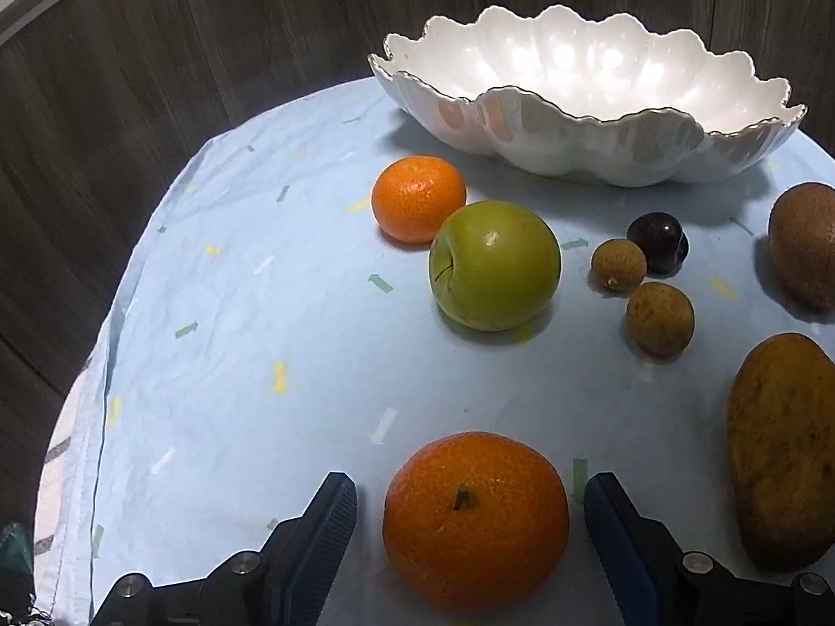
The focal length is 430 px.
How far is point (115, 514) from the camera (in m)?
0.121
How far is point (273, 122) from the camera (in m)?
0.322
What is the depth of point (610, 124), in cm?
14.3
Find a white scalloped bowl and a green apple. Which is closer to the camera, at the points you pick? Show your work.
White scalloped bowl: at (561, 95), depth ≈ 28.6 cm
Green apple: at (495, 263), depth ≈ 13.1 cm
Compare the depths: 13.1 < 28.6
Closer: green apple
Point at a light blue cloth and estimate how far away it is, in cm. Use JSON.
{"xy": [275, 347], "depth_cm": 16.4}
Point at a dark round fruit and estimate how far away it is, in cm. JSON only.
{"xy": [656, 232], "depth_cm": 15.7}
